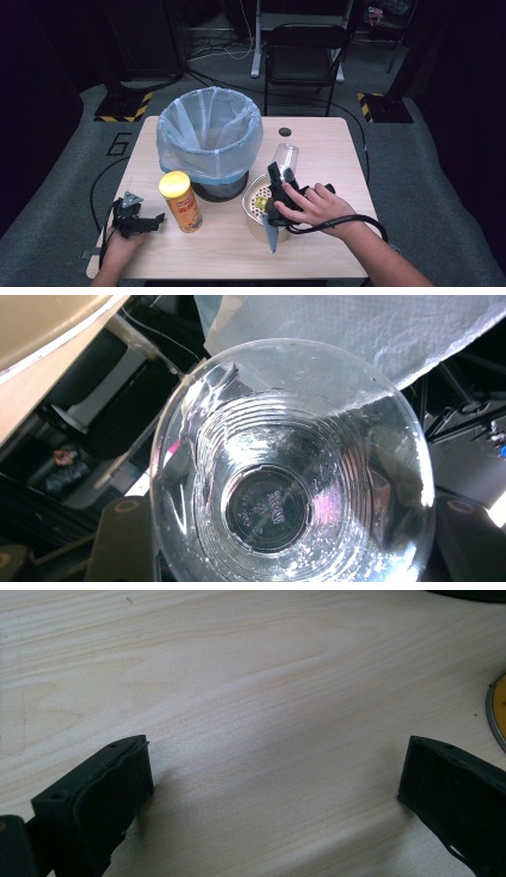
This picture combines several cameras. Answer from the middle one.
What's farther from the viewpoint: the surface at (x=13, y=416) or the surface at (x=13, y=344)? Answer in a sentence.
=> The surface at (x=13, y=416), it's more distant.
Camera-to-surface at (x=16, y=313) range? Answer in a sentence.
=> That's 9.2 in.
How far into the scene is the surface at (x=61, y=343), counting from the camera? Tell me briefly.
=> Around 12.4 in.
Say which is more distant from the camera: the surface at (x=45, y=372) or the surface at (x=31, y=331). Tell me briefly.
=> Farther: the surface at (x=45, y=372)
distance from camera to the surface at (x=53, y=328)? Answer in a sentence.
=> It's roughly 11.3 in from the lens.
